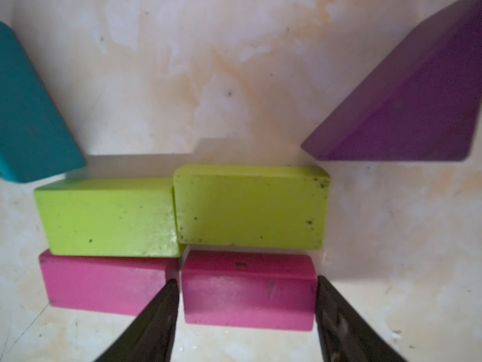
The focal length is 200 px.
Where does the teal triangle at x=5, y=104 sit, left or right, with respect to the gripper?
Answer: left
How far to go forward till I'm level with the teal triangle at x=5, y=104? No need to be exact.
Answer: approximately 0.01 metres
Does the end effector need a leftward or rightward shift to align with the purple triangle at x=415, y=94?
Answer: right
